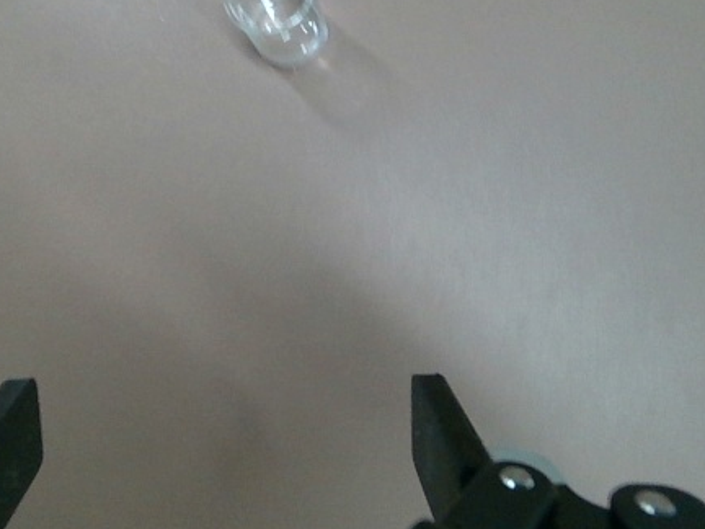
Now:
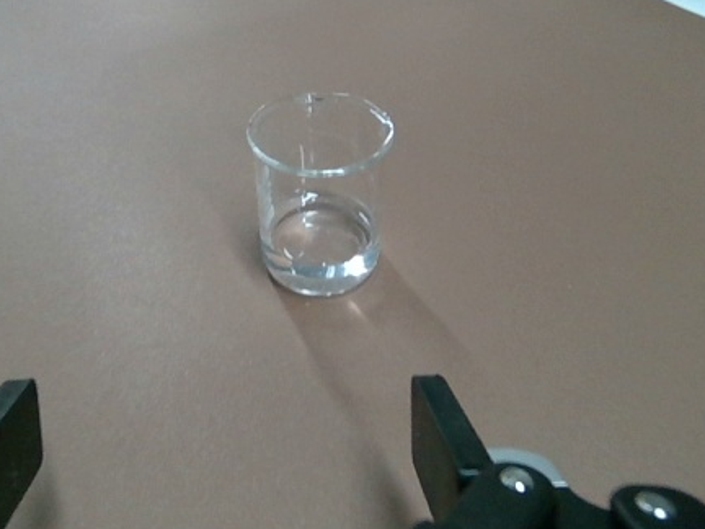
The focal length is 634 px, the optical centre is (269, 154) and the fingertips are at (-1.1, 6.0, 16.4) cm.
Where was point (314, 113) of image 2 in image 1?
out of view
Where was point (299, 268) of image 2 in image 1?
[283, 55]
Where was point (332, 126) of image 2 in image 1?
out of view
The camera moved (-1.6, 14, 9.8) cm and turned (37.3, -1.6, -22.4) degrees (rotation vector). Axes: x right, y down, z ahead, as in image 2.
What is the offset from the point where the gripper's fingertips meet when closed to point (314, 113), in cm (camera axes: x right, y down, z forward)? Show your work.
In image 1: out of view, so can't triangulate
Depth by eye ≈ 24.0 cm
Right of the camera = (x - centre x) * depth / focal length = (314 - 269) * 24.0 / 634 = 1.7 cm
Down from the camera = (y - centre y) * depth / focal length = (113 - 154) * 24.0 / 634 = -1.6 cm
Offset = (right, down, depth) - fingertips = (1.7, -1.6, 24.0) - (-1.1, 6.0, 16.4) = (2.8, -7.6, 7.6) cm
Is that point where the fingertips would close? no
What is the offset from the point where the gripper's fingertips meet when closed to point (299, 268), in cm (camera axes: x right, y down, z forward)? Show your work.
In image 1: (283, 55)
Lens distortion: small
With the camera's turn undone = (283, 55) rotated by (-37.3, 1.6, 22.4) degrees = (256, 505)
Parallax in y = 505 - 268 = 237 px
Pixels from centre = 505 - 154 = 351 px
Depth = (focal length * move down - pixels from centre * move ahead) / parallax = (634 * 14 - 351 * 9.8) / 237 = (8876 - 3439.8) / 237 = 5436.2 / 237 = 22.9 cm
Right of the camera = (x - centre x) * depth / focal length = (299 - 269) * 22.9 / 634 = 1.1 cm
Down from the camera = (y - centre y) * depth / focal length = (268 - 154) * 22.9 / 634 = 4.1 cm
Offset = (right, down, depth) - fingertips = (1.1, 4.1, 22.9) - (-1.1, 6.0, 16.4) = (2.2, -1.9, 6.5) cm
Is that point where the fingertips would close? no
